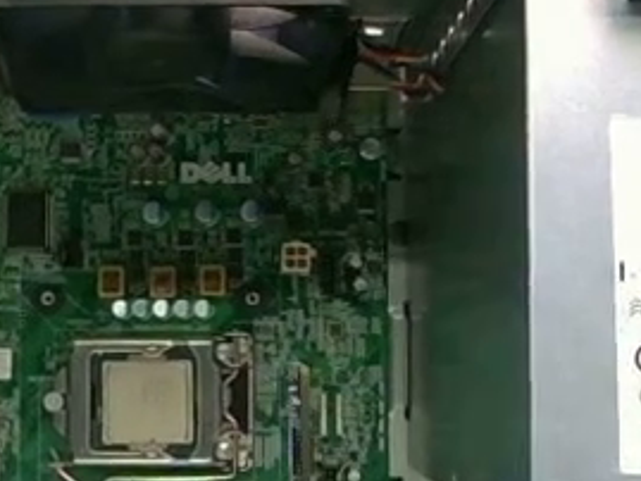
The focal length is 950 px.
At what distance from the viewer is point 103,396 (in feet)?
1.085

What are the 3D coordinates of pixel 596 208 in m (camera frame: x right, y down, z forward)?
(0.060, -0.007, 0.214)

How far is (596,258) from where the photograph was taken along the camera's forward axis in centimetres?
21.2

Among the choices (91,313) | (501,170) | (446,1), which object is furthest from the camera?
(91,313)

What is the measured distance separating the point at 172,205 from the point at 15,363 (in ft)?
0.266

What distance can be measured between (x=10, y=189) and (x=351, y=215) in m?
0.125

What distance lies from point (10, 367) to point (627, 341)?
0.218 metres

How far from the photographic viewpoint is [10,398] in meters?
0.332

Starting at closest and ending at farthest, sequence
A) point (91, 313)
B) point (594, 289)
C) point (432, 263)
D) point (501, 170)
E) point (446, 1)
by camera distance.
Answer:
point (594, 289) < point (501, 170) < point (446, 1) < point (432, 263) < point (91, 313)

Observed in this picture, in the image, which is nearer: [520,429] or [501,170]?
[520,429]

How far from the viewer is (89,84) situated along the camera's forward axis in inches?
10.53

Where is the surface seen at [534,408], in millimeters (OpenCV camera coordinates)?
(46, 37, 207)

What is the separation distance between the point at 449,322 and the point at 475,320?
3.2 centimetres

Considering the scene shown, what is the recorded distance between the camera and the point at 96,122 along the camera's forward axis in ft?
1.140

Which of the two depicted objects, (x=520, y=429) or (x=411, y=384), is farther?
(x=411, y=384)

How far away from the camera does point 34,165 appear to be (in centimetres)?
34.4

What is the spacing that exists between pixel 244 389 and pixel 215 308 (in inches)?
1.23

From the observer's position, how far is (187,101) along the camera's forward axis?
0.303 metres

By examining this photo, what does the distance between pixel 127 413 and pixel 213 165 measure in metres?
0.095

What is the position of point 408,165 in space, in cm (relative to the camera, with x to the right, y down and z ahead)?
(3.2, -2.7, 35.9)

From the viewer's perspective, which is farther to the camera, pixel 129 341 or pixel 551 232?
pixel 129 341

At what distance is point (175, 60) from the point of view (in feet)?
0.838

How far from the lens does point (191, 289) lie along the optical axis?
0.342 metres
